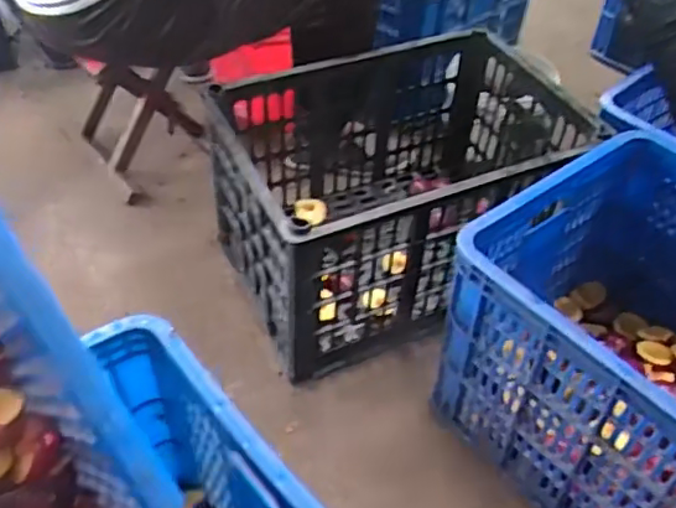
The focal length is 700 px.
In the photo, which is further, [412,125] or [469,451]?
[412,125]

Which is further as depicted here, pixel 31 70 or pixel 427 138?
pixel 31 70

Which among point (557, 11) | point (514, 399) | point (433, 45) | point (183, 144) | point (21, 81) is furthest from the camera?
point (557, 11)

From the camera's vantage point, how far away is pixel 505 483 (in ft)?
2.950

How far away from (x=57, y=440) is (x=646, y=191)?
0.819 meters

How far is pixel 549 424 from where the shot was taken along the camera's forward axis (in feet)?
2.609

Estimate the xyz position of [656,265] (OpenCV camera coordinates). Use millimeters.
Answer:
(458, 17, 1003)

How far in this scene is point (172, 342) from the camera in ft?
2.159

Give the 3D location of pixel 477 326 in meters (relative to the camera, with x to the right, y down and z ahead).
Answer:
(0.162, 0.084, 0.811)

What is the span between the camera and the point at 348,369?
1.032m

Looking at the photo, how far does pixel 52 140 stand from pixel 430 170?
0.769 metres

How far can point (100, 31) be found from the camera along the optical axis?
100.6 cm

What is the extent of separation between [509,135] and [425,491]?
1.963 feet

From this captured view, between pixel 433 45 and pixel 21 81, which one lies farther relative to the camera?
pixel 21 81

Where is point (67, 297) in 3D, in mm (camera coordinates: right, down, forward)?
(-447, 73, 1154)

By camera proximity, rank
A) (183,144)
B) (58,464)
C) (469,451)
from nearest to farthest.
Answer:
1. (58,464)
2. (469,451)
3. (183,144)

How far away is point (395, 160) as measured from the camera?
1247mm

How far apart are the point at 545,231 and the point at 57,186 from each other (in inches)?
38.02

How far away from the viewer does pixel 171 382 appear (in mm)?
652

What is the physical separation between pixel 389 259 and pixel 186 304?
1.281 feet

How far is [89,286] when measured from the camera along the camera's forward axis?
1165 millimetres

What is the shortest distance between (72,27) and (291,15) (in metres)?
0.336

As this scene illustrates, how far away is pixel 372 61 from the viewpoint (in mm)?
1134
